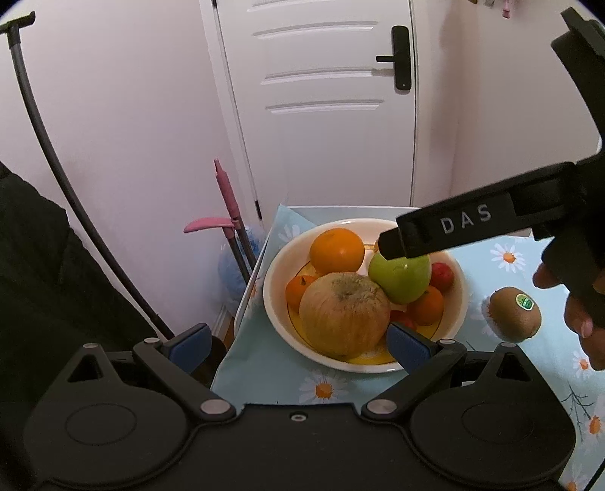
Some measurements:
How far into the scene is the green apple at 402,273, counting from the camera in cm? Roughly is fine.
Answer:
22 centimetres
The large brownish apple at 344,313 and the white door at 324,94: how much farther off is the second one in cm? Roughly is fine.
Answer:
82 centimetres
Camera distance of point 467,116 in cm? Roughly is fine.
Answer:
86 centimetres
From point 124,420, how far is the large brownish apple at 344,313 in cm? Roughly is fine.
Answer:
17 centimetres
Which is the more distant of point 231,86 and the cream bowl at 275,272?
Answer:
Point 231,86
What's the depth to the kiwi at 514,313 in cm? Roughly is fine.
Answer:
21 centimetres
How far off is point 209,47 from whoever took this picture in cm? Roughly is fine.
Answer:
90 centimetres
